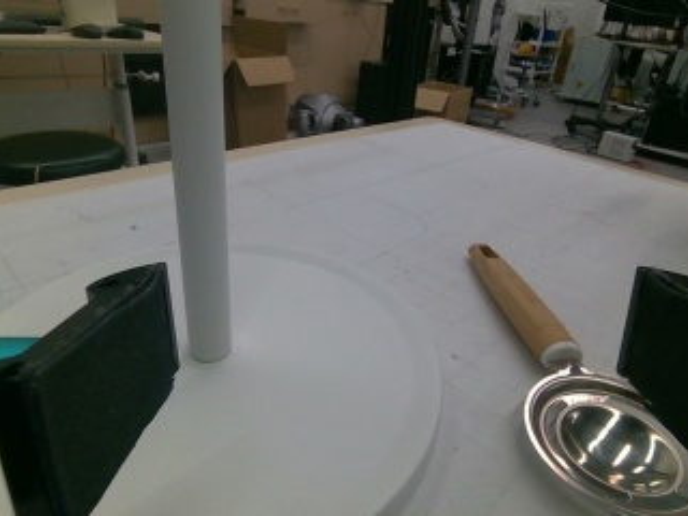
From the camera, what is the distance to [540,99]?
16.024 ft

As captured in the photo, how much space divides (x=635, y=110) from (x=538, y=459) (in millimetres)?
4635

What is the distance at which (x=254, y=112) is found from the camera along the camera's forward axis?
2273 mm

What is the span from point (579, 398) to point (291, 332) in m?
0.134

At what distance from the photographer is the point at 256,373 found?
20.1 centimetres

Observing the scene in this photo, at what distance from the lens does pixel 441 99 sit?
2.681m

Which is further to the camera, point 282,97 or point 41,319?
point 282,97

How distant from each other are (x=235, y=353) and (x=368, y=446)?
0.075 m

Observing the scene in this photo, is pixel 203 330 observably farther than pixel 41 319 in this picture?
No

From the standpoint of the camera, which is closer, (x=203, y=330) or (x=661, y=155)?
(x=203, y=330)

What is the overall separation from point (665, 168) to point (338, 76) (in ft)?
7.575

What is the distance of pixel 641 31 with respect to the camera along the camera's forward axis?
3.390 metres

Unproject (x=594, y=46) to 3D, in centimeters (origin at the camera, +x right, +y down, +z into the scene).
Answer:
(235.6, -199.4, 432.6)

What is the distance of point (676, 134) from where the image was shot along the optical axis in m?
3.222

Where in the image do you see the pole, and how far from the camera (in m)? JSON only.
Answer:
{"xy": [196, 170], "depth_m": 0.168}

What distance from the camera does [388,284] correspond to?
29.2cm

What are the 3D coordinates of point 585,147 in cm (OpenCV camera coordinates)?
(176.5, -80.9, 336.5)

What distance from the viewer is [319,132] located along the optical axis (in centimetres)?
263.2
